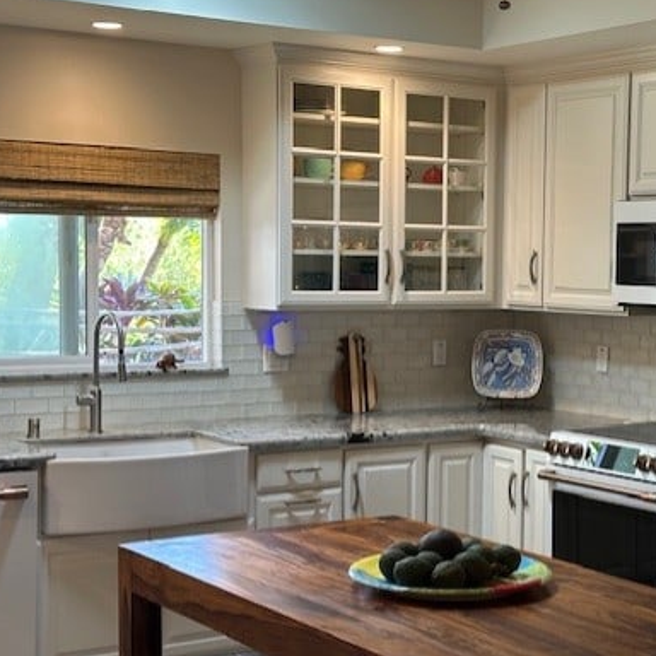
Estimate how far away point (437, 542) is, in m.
3.021
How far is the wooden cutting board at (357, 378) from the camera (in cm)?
587.5
